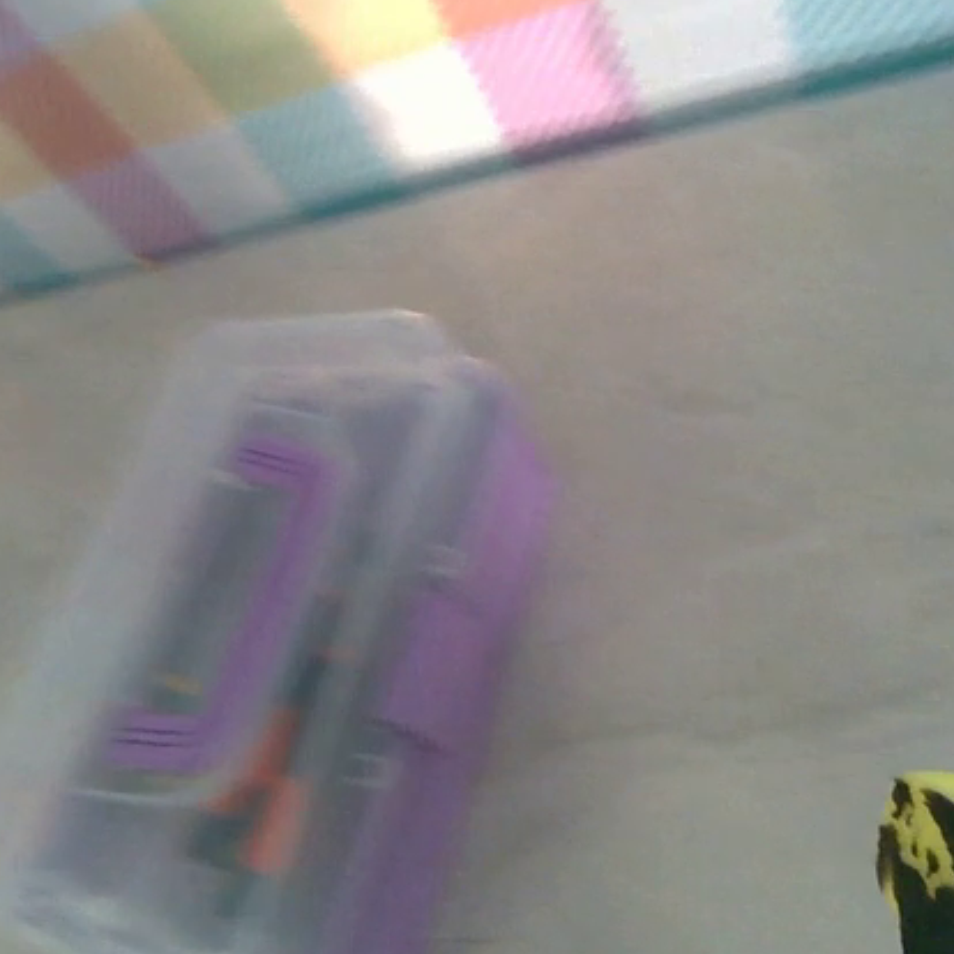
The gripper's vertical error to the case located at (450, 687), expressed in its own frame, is 15 centimeters down.
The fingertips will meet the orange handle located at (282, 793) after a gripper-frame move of 5 centimeters to the left, 16 centimeters down and 16 centimeters forward.
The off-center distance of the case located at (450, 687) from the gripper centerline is 1 centimeter to the right.
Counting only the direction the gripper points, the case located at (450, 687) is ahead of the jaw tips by 21 centimeters.
